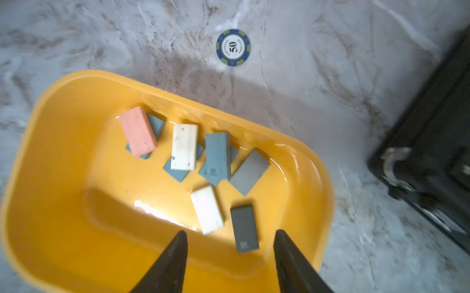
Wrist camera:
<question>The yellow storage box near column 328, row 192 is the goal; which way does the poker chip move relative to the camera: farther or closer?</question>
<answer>Closer.</answer>
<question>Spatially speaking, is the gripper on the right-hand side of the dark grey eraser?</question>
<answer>No.</answer>
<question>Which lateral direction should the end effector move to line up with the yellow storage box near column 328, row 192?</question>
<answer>Right.</answer>
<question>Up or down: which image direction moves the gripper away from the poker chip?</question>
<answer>Down.</answer>
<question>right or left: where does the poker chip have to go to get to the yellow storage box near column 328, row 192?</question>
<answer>Right.</answer>
